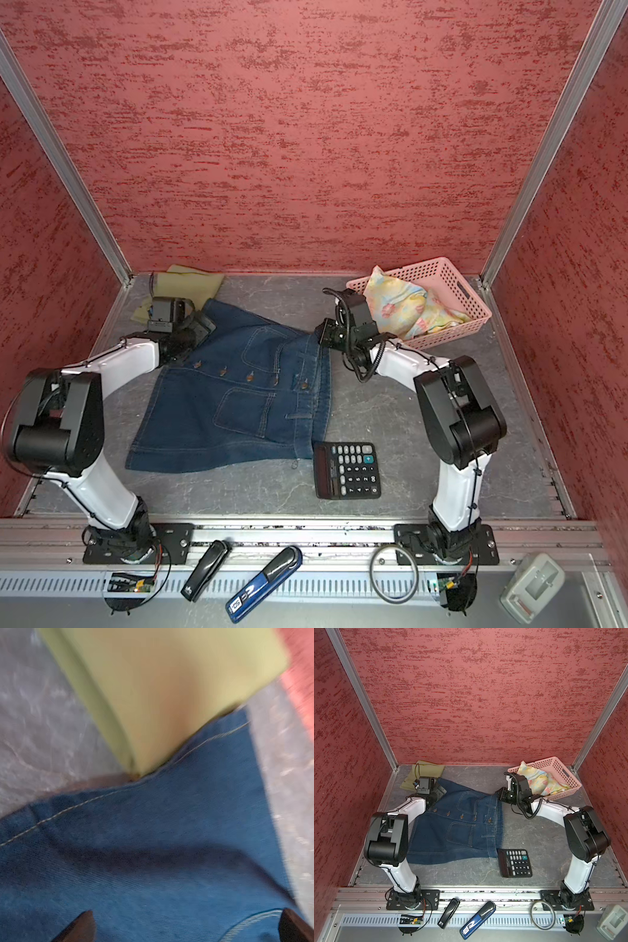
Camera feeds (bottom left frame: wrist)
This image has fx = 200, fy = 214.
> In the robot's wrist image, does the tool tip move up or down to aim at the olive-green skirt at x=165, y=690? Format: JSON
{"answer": "up"}
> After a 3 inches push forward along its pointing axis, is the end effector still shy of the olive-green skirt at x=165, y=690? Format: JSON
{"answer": true}
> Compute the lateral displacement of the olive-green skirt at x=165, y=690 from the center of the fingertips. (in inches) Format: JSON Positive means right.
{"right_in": -0.6}
